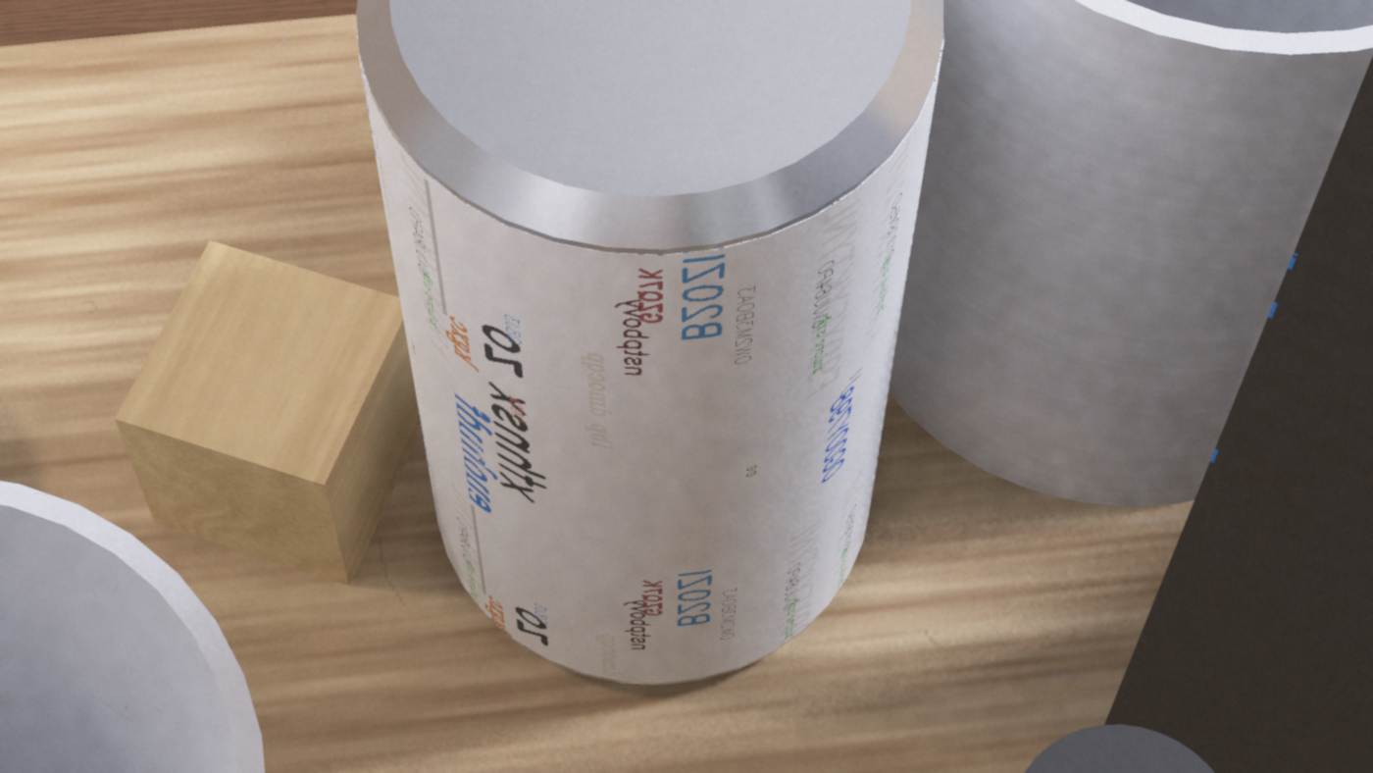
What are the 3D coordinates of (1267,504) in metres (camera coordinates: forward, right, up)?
(0.230, 0.055, -0.011)

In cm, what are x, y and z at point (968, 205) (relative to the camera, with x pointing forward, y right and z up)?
(33.1, 3.8, 2.4)

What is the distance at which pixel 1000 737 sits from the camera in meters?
0.358

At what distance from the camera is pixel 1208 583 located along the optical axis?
0.247 m

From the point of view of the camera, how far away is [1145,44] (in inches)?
11.21

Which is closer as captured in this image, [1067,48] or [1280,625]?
[1280,625]

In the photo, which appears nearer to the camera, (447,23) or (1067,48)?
(447,23)

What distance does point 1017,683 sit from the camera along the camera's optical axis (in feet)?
1.187

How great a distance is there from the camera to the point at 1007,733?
35.8 centimetres

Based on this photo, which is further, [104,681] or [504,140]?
[104,681]

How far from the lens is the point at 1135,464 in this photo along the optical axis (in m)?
0.366

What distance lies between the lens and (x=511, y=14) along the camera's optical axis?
10.61 inches

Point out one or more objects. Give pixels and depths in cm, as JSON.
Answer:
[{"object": "can", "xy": [651, 302], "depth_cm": 26.8}]

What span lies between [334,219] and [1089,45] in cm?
15.5

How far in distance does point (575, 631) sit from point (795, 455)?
2.10 inches

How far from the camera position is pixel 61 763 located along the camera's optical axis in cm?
33.2

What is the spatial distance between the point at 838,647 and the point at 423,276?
0.351 ft

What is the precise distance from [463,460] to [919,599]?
8.3 cm
